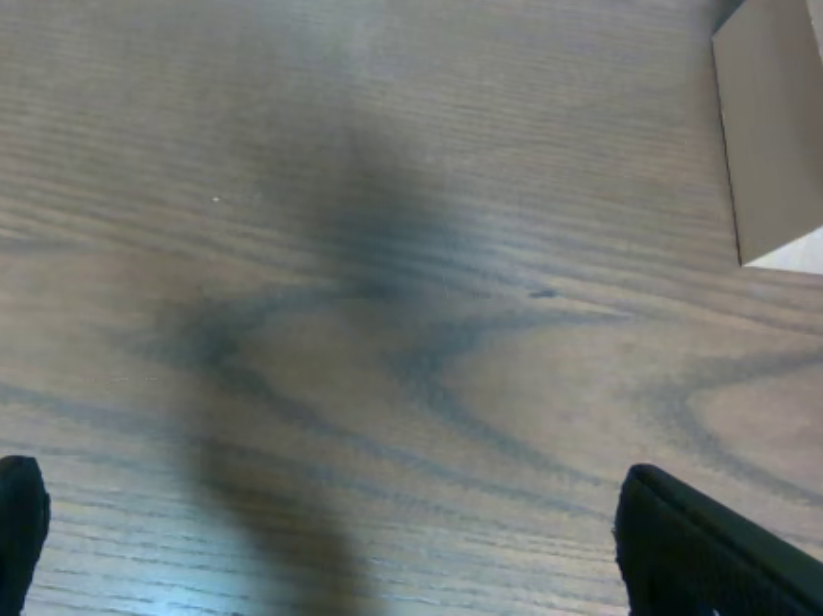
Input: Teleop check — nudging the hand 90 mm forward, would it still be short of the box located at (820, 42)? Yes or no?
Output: yes
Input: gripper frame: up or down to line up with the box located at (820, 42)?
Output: It's up in the gripper's frame.
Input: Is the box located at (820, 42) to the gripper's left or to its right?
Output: The answer is right.
